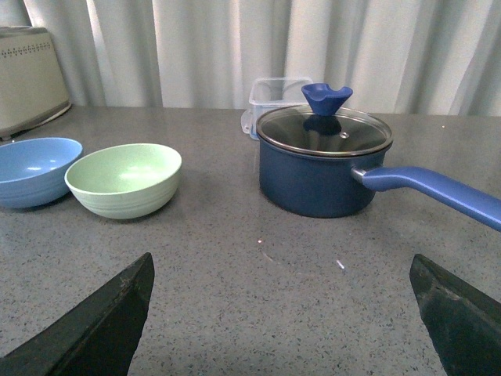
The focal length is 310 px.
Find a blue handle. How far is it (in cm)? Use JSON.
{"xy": [324, 99], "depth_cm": 36.3}
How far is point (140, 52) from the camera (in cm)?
73.8
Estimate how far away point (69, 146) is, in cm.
45.0
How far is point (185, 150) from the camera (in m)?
0.563
